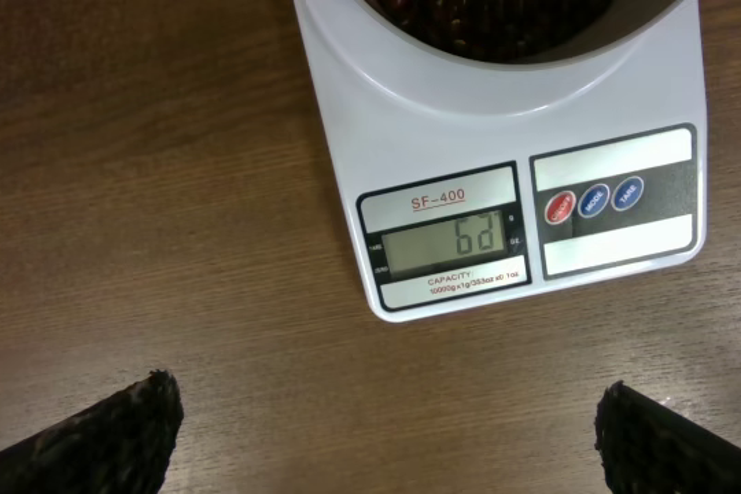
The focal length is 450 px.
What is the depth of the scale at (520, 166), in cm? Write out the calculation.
True span ≈ 15.3 cm
Opposite edges: (333, 162), (705, 131)
Span in the image = sqrt((705 - 333)^2 + (162 - 131)^2) = 373 px
Depth = focal length * true span / span in the image = 450 * 15.3 / 373 = 18.5 cm
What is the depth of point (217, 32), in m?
0.20
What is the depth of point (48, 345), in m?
0.23
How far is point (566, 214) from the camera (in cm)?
19.1
